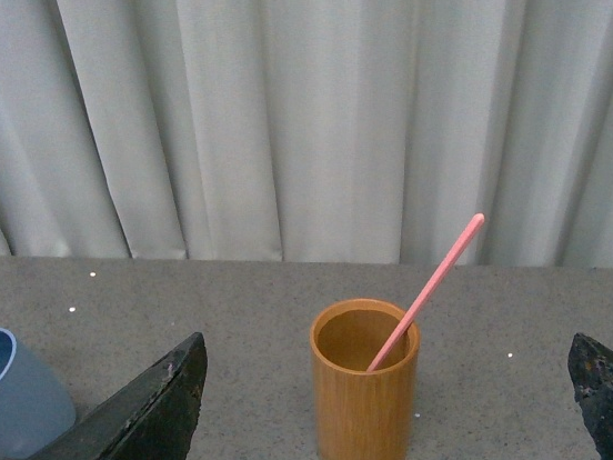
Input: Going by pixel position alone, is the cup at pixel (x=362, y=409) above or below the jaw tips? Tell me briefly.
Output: In the shot, the cup at pixel (x=362, y=409) is below the jaw tips.
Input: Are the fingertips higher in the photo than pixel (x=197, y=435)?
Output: Yes.
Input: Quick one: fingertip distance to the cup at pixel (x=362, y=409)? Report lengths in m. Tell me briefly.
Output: Around 0.23 m, I'd say.
